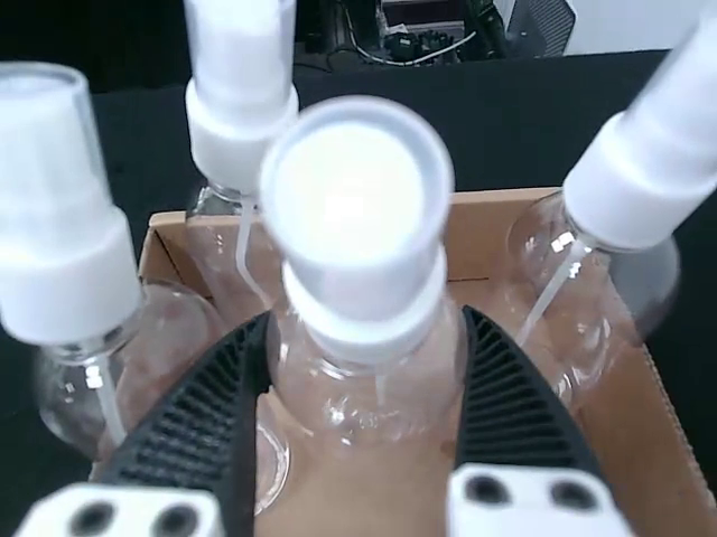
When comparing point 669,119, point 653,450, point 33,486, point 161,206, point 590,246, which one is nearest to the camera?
point 669,119

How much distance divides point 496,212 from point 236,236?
4.05 inches

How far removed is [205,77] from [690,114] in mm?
82

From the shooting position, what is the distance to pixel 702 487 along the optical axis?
0.12 m

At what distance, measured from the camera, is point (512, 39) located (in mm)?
1351

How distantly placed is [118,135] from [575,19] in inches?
42.13

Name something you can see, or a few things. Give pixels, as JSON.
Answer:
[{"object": "held bottle", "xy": [361, 269]}]

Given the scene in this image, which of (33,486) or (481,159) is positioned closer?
(33,486)

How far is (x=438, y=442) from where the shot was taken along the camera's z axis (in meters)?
0.19

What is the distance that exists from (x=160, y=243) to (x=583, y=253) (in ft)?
0.46

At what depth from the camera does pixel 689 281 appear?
225mm

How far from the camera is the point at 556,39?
1.13m

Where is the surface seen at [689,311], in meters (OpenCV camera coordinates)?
(0.143, 0.021, 0.216)

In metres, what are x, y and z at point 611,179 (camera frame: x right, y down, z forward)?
(0.048, -0.016, 0.095)

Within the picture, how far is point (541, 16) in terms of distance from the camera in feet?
3.89

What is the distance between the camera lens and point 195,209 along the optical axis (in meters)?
0.13

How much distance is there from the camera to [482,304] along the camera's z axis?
0.712 feet

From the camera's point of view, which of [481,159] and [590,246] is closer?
[590,246]
